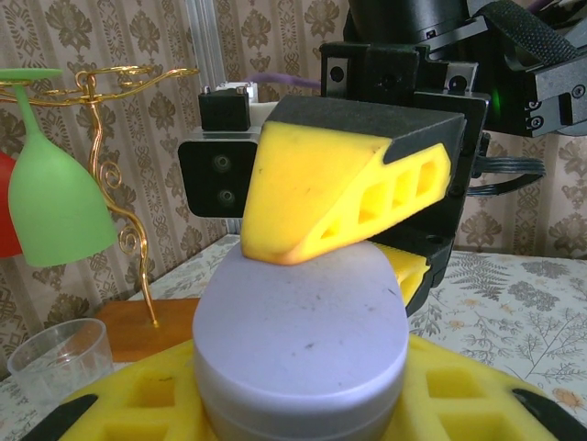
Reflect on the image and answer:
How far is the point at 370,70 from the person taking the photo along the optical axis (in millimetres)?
129

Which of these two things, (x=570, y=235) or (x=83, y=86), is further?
(x=570, y=235)

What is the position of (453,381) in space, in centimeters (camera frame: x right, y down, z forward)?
(3.0, 3.1, 6.9)

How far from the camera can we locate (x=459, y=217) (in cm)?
13.4

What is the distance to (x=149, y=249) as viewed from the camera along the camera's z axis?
0.67m

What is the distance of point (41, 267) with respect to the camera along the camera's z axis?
0.50 meters

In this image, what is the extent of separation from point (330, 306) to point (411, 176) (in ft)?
0.15

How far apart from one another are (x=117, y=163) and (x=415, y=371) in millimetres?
638

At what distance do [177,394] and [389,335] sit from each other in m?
0.04

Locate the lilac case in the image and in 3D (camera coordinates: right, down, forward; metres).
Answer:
(303, 312), at (0.001, 0.017, 0.066)

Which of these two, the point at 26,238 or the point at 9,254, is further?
the point at 9,254

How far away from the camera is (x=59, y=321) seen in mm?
520

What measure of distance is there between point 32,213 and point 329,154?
338mm

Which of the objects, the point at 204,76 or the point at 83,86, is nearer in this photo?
the point at 83,86

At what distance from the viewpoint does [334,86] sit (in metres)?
0.14

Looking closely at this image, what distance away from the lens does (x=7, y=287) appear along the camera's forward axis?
0.46 meters

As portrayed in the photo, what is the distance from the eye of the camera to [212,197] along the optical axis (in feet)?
0.58

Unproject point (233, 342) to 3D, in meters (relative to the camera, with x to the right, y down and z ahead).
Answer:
(-0.011, 0.021, 0.061)
